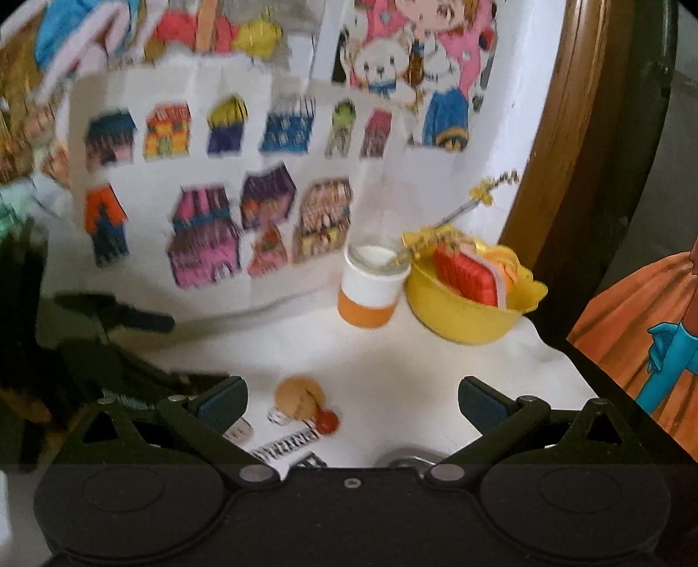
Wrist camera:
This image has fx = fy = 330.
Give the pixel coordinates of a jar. [368, 292]
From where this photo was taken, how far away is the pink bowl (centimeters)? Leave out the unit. no pink bowl in view
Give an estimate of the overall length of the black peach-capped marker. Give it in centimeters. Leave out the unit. can't see any black peach-capped marker
